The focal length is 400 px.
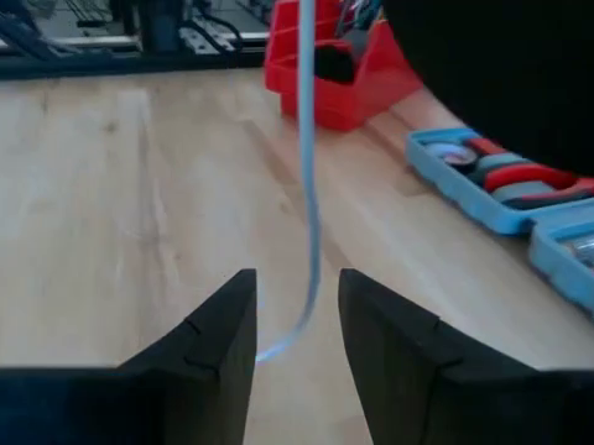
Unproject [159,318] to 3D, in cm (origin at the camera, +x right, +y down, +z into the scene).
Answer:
(-6.9, 4.8, 19.5)

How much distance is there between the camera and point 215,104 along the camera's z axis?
41.3 centimetres

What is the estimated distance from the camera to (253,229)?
0.845ft

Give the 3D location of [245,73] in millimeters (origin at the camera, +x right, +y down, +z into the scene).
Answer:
(-64, -184, 492)

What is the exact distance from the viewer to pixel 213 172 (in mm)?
307

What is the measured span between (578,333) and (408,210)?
0.118 m

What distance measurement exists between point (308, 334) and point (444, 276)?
94 millimetres

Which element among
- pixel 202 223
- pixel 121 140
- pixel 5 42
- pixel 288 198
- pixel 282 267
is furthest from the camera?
pixel 5 42

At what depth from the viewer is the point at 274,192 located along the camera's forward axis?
0.961ft

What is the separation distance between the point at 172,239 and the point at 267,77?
0.208m

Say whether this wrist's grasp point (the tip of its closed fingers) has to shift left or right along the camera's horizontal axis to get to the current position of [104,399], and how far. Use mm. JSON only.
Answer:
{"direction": "left", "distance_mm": 18}

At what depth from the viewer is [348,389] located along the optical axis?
177mm

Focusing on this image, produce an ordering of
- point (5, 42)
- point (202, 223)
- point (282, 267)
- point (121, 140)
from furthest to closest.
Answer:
point (5, 42) > point (121, 140) > point (202, 223) > point (282, 267)

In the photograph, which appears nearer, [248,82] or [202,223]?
[202,223]

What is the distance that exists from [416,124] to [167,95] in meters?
0.260

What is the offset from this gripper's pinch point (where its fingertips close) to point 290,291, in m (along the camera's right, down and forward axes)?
(-0.005, 0.019, 0.109)

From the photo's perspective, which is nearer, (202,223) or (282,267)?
(282,267)

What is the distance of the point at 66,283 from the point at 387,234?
0.193 meters

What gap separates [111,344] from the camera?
180 millimetres

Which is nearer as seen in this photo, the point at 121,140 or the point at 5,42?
the point at 121,140

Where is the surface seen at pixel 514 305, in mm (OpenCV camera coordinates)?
(117, 45, 228)

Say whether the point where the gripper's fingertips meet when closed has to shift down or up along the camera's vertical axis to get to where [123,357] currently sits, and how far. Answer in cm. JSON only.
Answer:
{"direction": "down", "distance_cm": 4.3}

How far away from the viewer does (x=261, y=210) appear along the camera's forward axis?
0.275 m

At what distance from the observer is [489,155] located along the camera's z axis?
1.101ft

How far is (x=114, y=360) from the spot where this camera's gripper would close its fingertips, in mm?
114

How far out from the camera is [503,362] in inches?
2.50

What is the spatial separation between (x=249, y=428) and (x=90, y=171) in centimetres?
22.6
